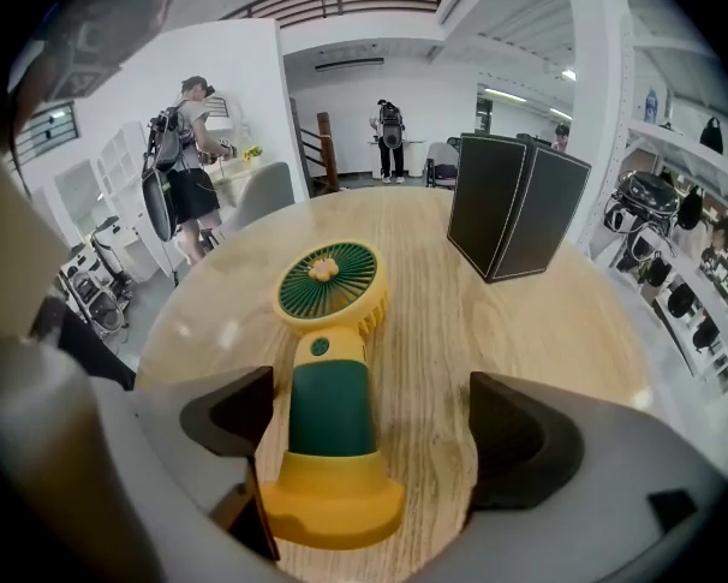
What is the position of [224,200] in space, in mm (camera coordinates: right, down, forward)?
(-1153, -739, 1193)

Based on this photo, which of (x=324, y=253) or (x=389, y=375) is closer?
(x=389, y=375)

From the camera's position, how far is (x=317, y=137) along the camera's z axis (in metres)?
2.34

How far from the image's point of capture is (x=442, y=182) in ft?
4.72

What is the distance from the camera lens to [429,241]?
0.683ft

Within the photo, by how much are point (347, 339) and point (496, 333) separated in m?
0.11

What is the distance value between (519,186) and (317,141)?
12.006ft

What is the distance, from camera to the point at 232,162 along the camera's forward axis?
1181mm

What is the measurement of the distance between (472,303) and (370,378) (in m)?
0.10

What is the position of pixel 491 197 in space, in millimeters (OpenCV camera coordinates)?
(101, -74, 117)

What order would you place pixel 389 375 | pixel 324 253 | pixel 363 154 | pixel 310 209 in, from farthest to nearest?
pixel 363 154 → pixel 310 209 → pixel 324 253 → pixel 389 375

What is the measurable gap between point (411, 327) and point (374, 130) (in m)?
4.47

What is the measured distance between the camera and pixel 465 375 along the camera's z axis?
9.9 cm

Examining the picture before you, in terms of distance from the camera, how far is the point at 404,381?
10.3 cm

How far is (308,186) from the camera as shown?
5.602 ft

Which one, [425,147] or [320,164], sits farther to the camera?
[425,147]

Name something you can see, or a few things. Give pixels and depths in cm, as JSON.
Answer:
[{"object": "fan", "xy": [329, 403], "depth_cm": 9.1}]

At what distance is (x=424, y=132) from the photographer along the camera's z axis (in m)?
2.91
